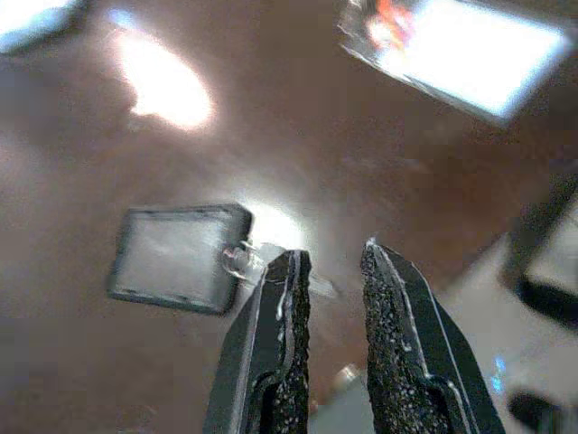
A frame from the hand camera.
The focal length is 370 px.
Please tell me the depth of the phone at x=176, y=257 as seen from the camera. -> Approx. 24.6 centimeters.
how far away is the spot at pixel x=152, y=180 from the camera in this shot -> Approx. 28.5 centimeters.
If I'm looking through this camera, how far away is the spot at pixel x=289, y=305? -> Approx. 8.1 centimeters.
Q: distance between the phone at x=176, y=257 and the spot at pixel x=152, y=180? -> Approx. 7.4 centimeters.
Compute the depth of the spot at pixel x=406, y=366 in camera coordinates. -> Approx. 6.8 centimeters.
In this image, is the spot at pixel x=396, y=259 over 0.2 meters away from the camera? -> No.
